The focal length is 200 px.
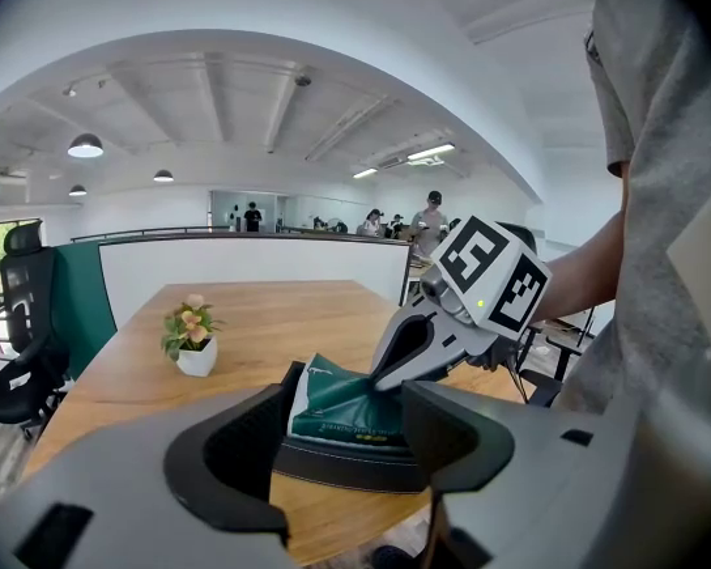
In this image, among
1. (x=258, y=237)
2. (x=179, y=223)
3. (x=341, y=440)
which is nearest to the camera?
(x=341, y=440)

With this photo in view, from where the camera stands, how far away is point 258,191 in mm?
4772

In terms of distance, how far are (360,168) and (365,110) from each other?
2.557 metres

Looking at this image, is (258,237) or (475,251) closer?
(475,251)

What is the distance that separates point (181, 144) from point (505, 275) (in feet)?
22.475

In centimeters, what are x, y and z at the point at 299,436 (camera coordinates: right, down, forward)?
(-5.2, 14.8, 15.9)

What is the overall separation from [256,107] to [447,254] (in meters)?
5.050

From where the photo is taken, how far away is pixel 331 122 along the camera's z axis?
3.676 meters

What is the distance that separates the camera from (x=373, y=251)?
123.6cm

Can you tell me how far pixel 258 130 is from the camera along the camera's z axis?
3.848m

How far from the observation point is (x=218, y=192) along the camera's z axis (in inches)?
173.56

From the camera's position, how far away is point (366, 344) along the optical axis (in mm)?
524

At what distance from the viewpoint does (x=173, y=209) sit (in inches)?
153.97

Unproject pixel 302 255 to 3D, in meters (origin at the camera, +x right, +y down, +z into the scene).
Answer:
(-0.283, -0.155, 1.025)

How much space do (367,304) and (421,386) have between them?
73.9cm

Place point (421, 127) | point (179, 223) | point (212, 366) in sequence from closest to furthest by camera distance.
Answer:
1. point (212, 366)
2. point (421, 127)
3. point (179, 223)

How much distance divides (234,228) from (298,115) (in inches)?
133.15

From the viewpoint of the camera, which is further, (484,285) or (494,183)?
(494,183)

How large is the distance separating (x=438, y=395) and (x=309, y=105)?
4.754 m

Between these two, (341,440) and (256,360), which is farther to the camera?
(256,360)

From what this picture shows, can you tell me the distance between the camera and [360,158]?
5.170 meters

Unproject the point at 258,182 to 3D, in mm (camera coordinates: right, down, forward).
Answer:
(-2637, -2829, 4692)

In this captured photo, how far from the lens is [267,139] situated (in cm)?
418.5
